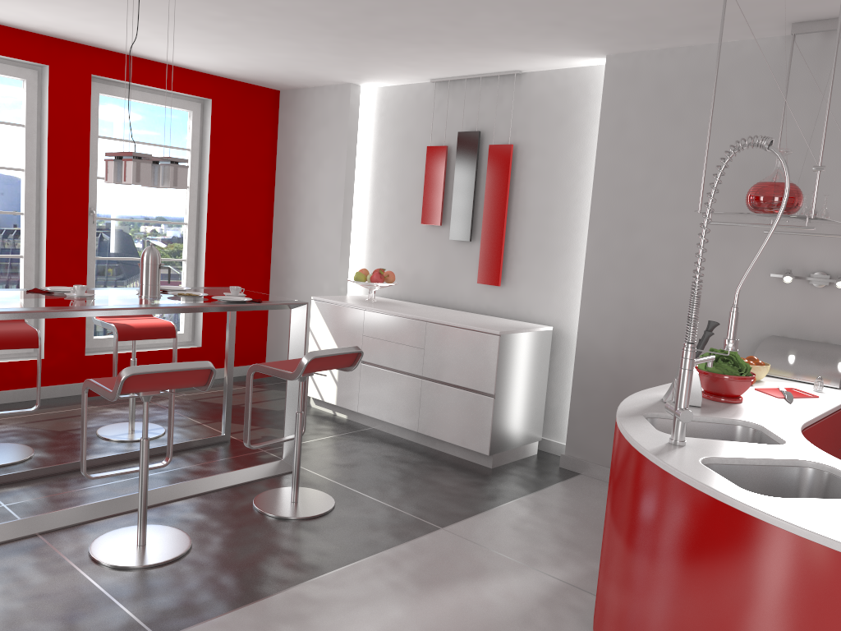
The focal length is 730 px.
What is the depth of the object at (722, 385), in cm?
294.2
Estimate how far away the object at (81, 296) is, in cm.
363.7
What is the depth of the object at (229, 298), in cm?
394.8
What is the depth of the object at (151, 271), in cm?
384.6
